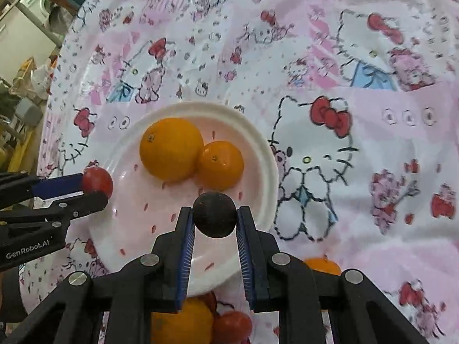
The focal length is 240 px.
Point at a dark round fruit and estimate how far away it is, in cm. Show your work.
Pixel: (215, 217)
Edges: (192, 215), (236, 215)
Size in pixels = 236 − 192 = 44 px
Real size ≈ 2.1 cm
Depth = focal length × real size / size in pixels = 240 × 2.1 / 44 = 11.5 cm
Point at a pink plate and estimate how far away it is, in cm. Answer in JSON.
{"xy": [143, 206], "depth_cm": 24.7}
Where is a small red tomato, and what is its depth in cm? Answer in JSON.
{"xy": [95, 180], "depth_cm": 20.5}
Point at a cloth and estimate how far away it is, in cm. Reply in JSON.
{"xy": [378, 56], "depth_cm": 20.5}
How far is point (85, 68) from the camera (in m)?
0.382
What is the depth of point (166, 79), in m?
0.305
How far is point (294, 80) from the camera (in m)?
0.236
